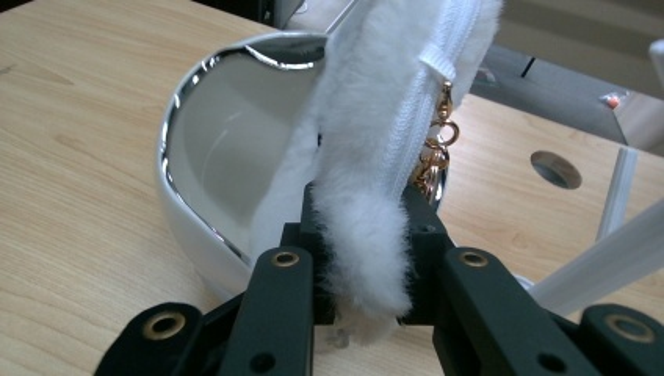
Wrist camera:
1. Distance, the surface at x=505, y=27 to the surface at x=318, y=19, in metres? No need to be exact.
0.93 metres.
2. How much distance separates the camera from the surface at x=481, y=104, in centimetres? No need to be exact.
37 centimetres.
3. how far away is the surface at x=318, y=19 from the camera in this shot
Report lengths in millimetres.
1776 millimetres.
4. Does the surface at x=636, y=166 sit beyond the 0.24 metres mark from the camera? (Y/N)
Y.
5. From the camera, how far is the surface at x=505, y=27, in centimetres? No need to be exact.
125 centimetres.
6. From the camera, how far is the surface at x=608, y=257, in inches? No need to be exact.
6 inches.
